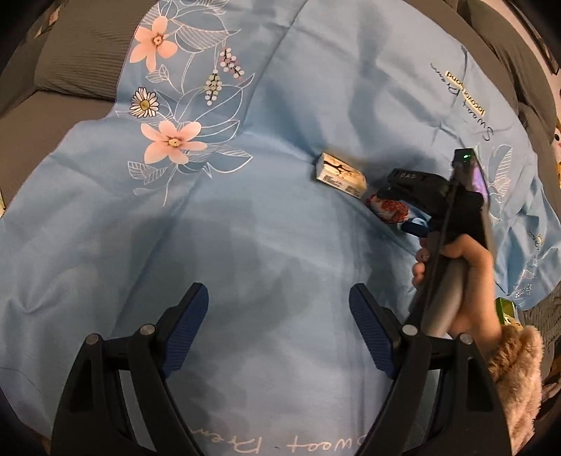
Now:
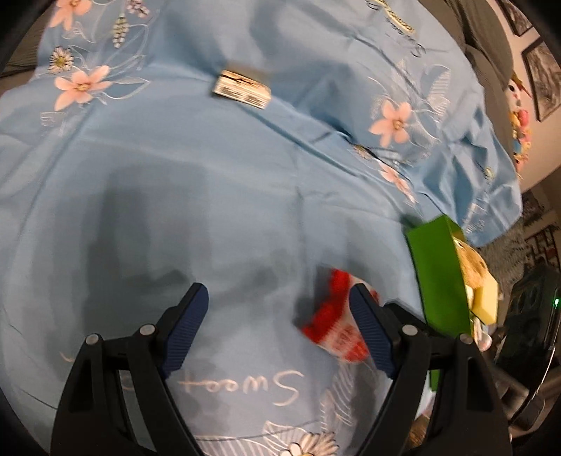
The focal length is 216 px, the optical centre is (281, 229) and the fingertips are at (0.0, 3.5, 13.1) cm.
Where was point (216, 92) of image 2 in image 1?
[319, 178]
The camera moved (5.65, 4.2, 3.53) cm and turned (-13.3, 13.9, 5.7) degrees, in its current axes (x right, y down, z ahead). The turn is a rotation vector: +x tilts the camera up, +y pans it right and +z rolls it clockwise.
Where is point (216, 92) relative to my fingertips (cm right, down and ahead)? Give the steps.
Match in image 1: (319, 178)
Lens distortion: too large to triangulate
Estimated depth ≈ 22.2 cm
Right of the camera ≈ -8.1 cm
Down from the camera ≈ -17.3 cm
From the fingertips = (right, down, depth) - fingertips = (-8.1, -17.3, 22.2) - (0.0, 3.5, 13.1) = (-8.1, -20.8, 9.1) cm
Between the fingers? no
